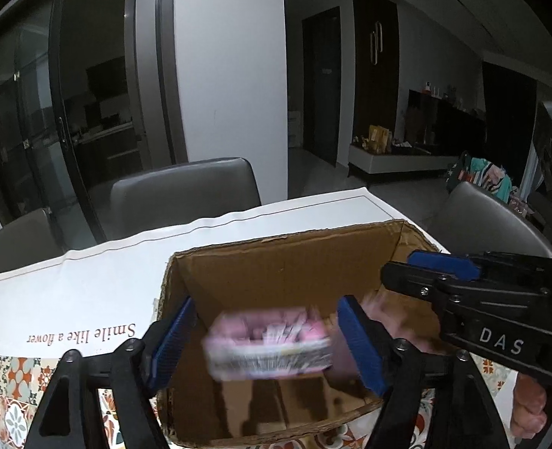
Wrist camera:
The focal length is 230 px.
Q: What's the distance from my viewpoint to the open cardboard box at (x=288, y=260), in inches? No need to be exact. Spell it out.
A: eight inches
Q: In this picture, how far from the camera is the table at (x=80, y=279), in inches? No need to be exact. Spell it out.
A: thirteen inches
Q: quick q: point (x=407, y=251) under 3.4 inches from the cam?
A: no
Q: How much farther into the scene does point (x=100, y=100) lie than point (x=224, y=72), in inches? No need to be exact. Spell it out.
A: forty-nine inches
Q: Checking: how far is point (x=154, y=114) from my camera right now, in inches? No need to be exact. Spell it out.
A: forty-three inches
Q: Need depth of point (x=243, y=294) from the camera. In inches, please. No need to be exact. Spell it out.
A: nine inches
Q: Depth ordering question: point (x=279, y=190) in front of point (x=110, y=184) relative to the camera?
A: yes
